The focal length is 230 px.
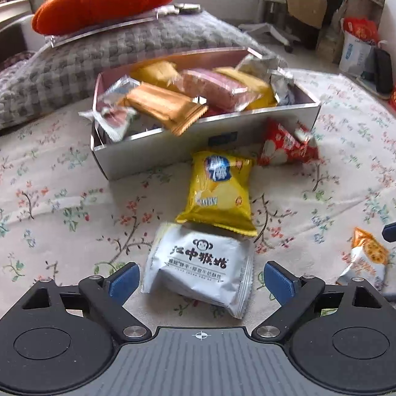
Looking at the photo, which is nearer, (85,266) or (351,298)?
(351,298)

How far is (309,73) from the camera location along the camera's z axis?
0.384m

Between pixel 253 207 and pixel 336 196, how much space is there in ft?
0.303

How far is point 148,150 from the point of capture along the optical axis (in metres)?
0.206

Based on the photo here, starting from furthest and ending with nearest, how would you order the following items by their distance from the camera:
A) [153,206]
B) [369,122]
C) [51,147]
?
[369,122] → [51,147] → [153,206]

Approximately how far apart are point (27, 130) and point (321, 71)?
1.606m

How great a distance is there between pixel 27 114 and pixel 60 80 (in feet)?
0.266

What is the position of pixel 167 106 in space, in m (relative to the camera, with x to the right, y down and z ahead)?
(-0.029, -0.085, 0.198)

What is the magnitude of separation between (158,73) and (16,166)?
0.230 metres

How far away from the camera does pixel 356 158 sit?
238mm

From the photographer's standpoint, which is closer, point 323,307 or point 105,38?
point 323,307

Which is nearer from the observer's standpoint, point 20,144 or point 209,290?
point 209,290

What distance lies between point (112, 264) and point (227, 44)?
0.384 meters

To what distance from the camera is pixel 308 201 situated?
7.83 inches

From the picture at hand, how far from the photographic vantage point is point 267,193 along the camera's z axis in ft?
0.675

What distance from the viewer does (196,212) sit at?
17.6 cm

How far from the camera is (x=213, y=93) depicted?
21.6 centimetres

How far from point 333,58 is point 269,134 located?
1791 millimetres

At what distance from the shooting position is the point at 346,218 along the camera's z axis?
187 millimetres

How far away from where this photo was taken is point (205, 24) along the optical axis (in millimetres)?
355

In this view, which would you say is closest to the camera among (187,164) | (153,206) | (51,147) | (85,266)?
(85,266)

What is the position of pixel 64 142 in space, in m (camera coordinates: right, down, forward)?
(-0.176, -0.075, 0.258)

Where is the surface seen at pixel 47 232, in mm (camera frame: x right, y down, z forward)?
(-148, 32, 186)
